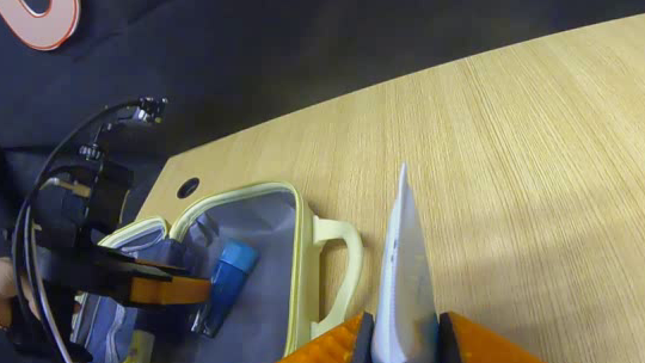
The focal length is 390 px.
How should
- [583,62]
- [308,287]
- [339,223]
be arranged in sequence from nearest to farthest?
1. [308,287]
2. [339,223]
3. [583,62]

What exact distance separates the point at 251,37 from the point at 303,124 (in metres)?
0.200

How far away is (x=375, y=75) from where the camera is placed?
619 millimetres

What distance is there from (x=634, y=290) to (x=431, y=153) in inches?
12.36

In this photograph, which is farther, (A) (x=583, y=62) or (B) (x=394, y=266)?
(A) (x=583, y=62)

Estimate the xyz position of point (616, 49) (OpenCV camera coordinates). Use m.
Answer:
(0.440, -0.226, 0.427)

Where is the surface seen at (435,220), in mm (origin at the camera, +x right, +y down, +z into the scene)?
(124, 50, 413)

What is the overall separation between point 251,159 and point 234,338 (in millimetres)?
377

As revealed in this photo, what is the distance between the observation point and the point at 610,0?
426 mm

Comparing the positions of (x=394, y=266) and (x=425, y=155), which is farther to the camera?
(x=425, y=155)

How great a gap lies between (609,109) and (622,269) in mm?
248

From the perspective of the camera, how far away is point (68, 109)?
0.677 m

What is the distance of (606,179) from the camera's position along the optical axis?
0.326m

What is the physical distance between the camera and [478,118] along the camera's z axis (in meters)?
0.485

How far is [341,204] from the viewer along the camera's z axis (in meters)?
0.500

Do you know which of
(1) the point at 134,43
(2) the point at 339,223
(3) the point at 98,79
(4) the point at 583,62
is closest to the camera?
(2) the point at 339,223

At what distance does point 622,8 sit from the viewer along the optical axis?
432 mm

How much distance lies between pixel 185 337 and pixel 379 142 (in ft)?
1.314

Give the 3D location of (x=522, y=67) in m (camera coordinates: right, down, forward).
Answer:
(0.302, -0.198, 0.507)

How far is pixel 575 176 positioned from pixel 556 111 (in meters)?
0.124

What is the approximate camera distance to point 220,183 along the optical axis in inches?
26.74

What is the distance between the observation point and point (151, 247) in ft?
1.767
